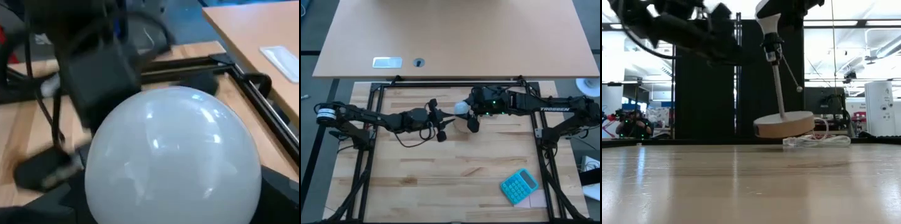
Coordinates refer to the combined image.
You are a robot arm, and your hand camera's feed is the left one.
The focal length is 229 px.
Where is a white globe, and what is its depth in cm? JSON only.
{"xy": [172, 170], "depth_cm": 6.7}
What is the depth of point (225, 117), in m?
0.077
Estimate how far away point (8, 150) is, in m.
0.473
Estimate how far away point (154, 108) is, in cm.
7.5
